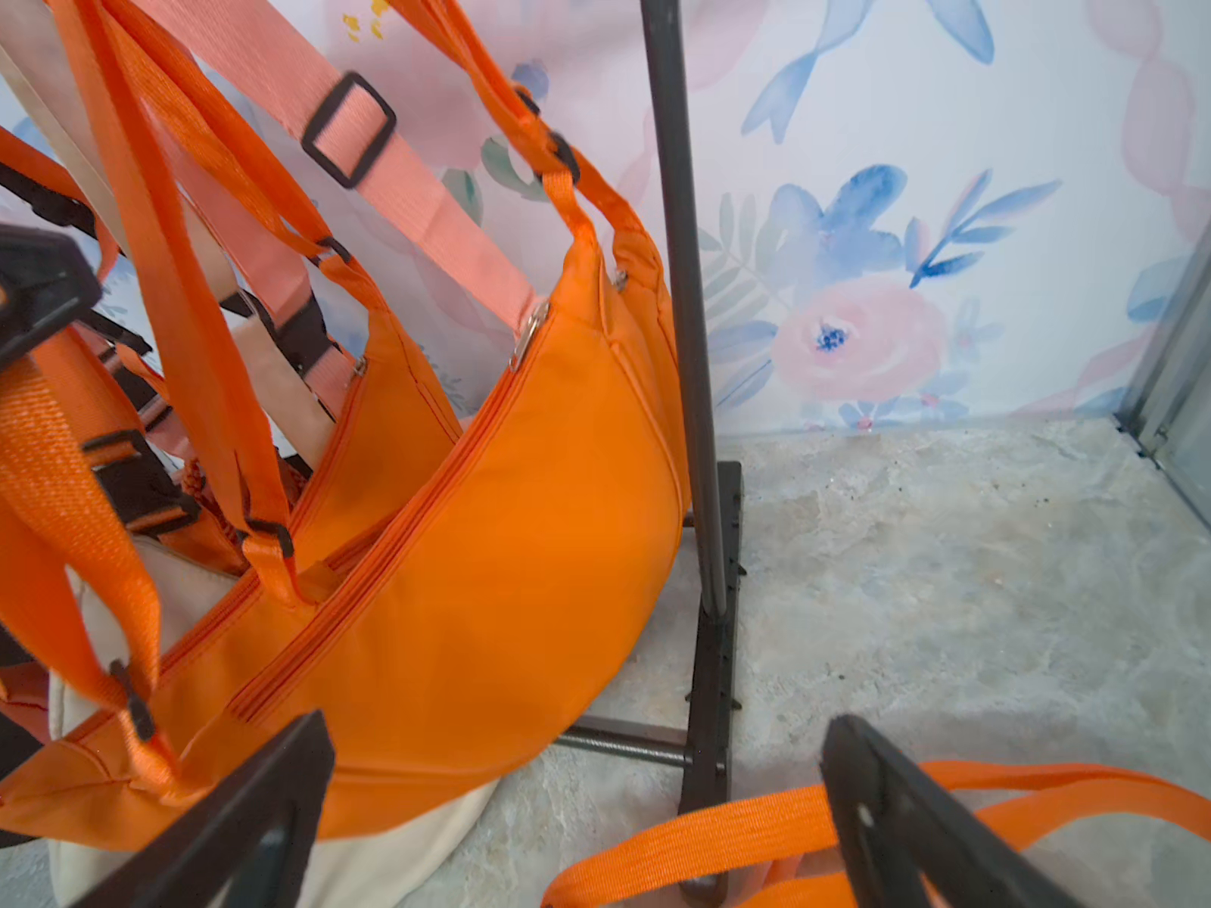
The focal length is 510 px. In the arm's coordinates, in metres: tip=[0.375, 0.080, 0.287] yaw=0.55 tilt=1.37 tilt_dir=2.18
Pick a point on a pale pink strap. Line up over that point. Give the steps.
Pale pink strap: pixel (236, 35)
Where the gripper would land: below the image
Gap right in the image ≈ -0.116 m
Gap up in the image ≈ 0.218 m
Image right, in the arm's axes = (cos(yaw), sin(yaw)) = (cos(0.55), sin(0.55)) = (0.853, 0.523)
Image up, in the arm's axes = (-sin(yaw), cos(yaw)) = (-0.523, 0.853)
Move = gap right × image right + gap up × image up = -0.116 × (0.853, 0.523) + 0.218 × (-0.523, 0.853) = (-0.213, 0.125) m
New position = tip + move = (0.375, 0.080) + (-0.213, 0.125) = (0.162, 0.205) m
Length of the move = √((-0.213)² + 0.125²) = 0.247 m
Lined up before the move (within 0.02 m)? 0.247 ≥ 0.02, so no
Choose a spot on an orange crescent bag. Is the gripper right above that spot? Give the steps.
Orange crescent bag: pixel (438, 607)
Where the gripper would land: below the image
Gap right in the image ≈ -0.088 m
Gap up in the image ≈ 0.095 m
Image right, in the arm's axes = (cos(yaw), sin(yaw)) = (cos(0.55), sin(0.55)) = (0.853, 0.523)
Image up, in the arm's axes = (-sin(yaw), cos(yaw)) = (-0.523, 0.853)
Move = gap right × image right + gap up × image up = -0.088 × (0.853, 0.523) + 0.095 × (-0.523, 0.853) = (-0.125, 0.035) m
New position = tip + move = (0.375, 0.080) + (-0.125, 0.035) = (0.250, 0.115) m
Length of the move = √((-0.125)² + 0.035²) = 0.130 m
Lined up (within 0.02 m)? 0.130 ≥ 0.02, so no
